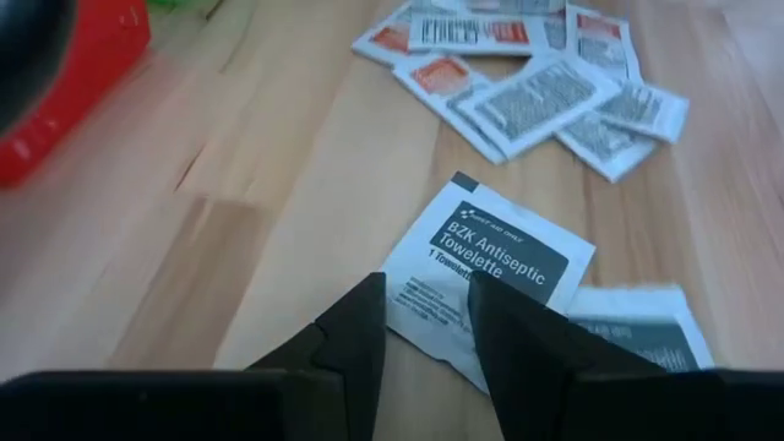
The white antiseptic towelette packet at column 463, row 32 sits 9.6 cm from the gripper's fingertips.
The white paper packet at column 537, row 102 sits 7.0 cm from the gripper's fingertips.
